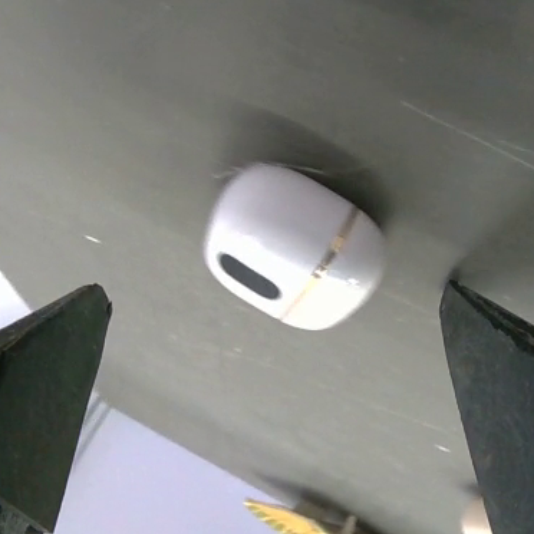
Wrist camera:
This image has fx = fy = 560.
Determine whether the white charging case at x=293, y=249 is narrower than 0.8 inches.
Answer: no
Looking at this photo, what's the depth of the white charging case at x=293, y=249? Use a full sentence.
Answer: The white charging case at x=293, y=249 is at a depth of 5.0 inches.
